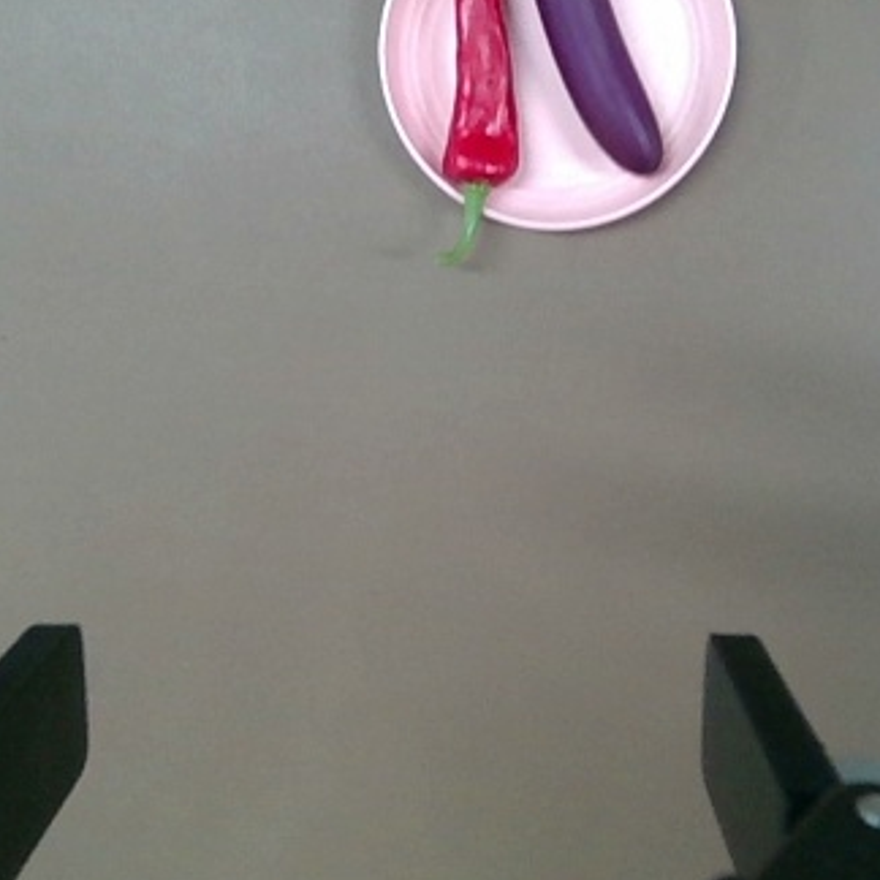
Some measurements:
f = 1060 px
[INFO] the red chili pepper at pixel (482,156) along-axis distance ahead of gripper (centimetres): 43
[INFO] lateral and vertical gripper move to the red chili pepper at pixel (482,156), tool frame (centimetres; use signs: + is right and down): [+2, -10]
